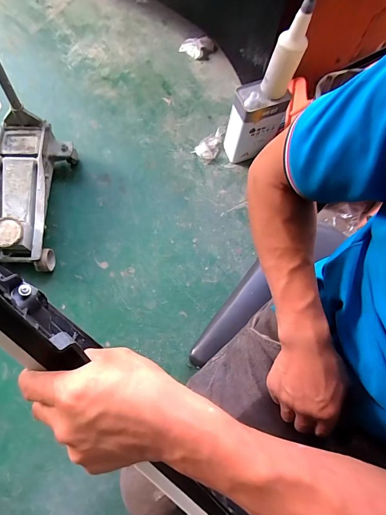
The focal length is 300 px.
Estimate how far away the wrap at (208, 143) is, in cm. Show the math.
Edges: (225, 127), (197, 156)
Physical span: about 16.9 cm
Span in pixels = sqrt((225 - 197)^2 + (156 - 127)^2) = 40 px
Depth = focal length * physical span / span in pixels = 300 * 16.9 / 40 = 126.8 cm
